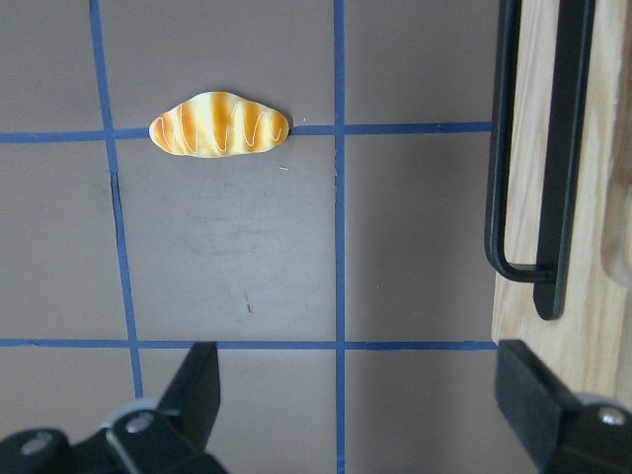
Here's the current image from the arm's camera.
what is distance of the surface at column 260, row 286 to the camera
51.5 cm or so.
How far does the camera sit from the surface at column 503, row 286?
It's about 32.3 cm away.
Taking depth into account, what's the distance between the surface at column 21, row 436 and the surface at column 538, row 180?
They're about 26.7 cm apart.
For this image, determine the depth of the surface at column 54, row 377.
The camera is 55.8 cm from the surface at column 54, row 377.
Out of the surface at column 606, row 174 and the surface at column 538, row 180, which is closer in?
The surface at column 606, row 174 is the nearer one.
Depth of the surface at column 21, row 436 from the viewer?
It's 9.2 cm away.
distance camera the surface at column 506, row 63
Estimated at 23.7 cm.
